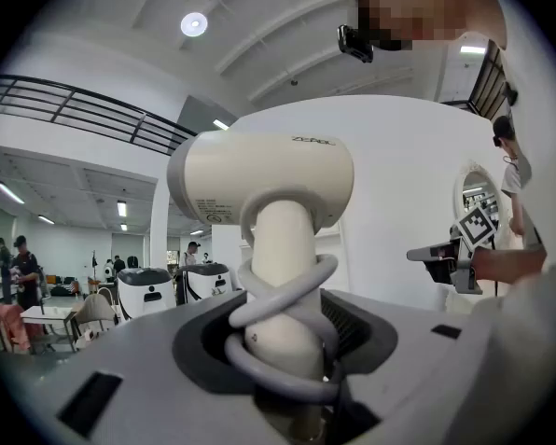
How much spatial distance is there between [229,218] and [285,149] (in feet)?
0.226

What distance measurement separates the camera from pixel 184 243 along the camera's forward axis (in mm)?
5944

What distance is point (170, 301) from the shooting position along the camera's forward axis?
1053 millimetres

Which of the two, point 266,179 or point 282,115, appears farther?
point 282,115

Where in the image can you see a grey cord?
[282, 306]

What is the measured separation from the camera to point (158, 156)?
5.468 feet

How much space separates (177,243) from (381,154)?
24.812ft

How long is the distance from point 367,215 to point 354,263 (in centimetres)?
40.3

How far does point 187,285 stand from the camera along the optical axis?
1.430 metres

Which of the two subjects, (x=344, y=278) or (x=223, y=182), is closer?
(x=223, y=182)

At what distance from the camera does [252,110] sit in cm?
388.2

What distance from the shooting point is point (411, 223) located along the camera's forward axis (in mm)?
813

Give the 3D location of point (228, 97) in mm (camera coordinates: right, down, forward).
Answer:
(-1415, -3485, 3049)

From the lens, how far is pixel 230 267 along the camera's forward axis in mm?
1928

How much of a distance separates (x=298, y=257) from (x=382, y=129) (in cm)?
157.2

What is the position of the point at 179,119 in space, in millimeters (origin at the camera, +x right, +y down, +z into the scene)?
(-2713, -2804, 2903)

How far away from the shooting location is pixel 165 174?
1.772 meters

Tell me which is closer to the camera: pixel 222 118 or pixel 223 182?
pixel 223 182
